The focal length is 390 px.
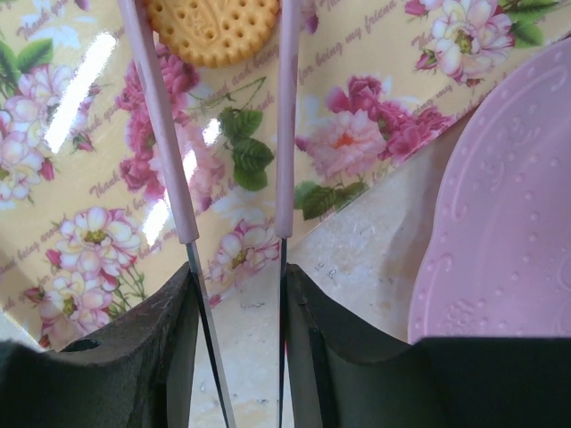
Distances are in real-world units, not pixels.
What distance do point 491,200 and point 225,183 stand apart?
0.117 meters

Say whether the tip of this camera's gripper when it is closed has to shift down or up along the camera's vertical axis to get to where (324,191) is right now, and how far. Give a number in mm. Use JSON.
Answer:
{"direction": "up", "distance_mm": 31}

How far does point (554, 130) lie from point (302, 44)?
0.374 feet

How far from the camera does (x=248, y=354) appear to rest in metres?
0.192

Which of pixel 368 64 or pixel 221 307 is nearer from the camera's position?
pixel 368 64

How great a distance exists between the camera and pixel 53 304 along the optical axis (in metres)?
0.176

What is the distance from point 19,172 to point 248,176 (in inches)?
4.02

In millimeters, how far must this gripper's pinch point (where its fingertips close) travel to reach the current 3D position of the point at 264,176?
45

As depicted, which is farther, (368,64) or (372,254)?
(372,254)

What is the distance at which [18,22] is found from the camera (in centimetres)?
14.9

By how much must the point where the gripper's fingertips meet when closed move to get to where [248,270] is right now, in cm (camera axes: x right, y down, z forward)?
(-0.2, 0.5, 3.0)

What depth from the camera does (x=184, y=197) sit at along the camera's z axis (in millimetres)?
131

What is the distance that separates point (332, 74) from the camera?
0.535 feet

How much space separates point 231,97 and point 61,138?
7.6 cm

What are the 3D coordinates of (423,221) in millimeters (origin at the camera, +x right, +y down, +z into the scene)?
(63, 4, 184)

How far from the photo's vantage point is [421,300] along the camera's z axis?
170 millimetres

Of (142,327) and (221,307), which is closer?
(142,327)

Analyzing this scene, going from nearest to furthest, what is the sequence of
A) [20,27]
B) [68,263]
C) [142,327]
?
[142,327] < [20,27] < [68,263]

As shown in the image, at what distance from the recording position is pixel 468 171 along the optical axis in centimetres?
16.3

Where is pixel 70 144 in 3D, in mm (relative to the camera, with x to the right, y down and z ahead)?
(-94, -30, 161)

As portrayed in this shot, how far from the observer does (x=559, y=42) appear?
0.151 meters

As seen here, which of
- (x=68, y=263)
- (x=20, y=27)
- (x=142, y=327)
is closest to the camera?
(x=142, y=327)

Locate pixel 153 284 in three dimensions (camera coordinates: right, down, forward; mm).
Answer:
(-63, 34, 178)

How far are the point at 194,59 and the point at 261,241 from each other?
0.268ft

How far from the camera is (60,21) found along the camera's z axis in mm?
150

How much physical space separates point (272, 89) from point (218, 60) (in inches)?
1.07

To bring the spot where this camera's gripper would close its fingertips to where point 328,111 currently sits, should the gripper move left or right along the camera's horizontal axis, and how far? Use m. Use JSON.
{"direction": "right", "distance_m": 0.034}
